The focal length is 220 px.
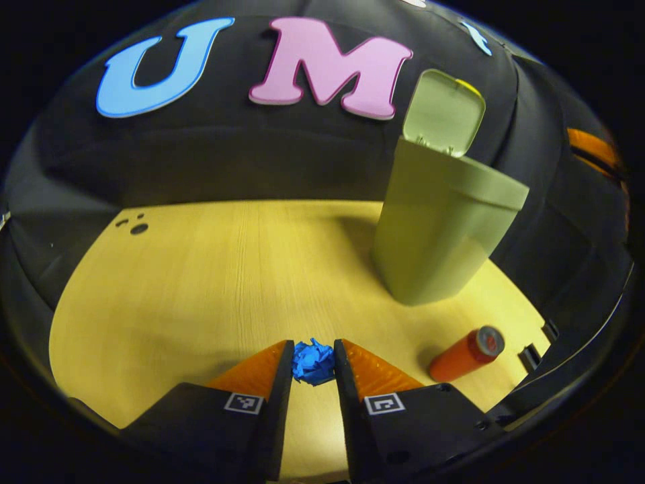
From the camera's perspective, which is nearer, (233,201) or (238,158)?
(238,158)

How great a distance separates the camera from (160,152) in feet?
1.18

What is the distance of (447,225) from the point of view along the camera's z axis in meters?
0.26

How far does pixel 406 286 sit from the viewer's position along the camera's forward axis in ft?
1.12

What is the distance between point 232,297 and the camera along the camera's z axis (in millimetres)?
314

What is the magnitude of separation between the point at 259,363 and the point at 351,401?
57mm

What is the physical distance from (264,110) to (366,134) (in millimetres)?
266

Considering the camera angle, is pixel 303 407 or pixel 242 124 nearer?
pixel 303 407

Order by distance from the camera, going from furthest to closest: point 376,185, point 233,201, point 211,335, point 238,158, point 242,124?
1. point 376,185
2. point 233,201
3. point 238,158
4. point 242,124
5. point 211,335

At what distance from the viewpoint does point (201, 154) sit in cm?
41.1

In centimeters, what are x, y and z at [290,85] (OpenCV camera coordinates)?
(-6.2, -38.0, 34.1)

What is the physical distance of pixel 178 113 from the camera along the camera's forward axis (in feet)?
0.99

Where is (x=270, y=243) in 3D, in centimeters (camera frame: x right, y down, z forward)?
(-11.2, 0.2, 45.5)

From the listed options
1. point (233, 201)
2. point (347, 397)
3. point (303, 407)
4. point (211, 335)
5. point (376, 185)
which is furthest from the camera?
point (376, 185)

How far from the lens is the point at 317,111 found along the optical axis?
422 mm

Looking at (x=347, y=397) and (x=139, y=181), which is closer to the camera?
(x=347, y=397)

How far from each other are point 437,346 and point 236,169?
0.61 meters

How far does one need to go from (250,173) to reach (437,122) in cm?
46.4

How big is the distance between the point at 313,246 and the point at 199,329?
299 millimetres

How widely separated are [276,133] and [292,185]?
0.607 ft

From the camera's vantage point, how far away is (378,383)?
76mm

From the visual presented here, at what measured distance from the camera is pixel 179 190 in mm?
472

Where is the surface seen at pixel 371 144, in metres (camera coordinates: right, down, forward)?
(0.135, -0.300, 0.522)
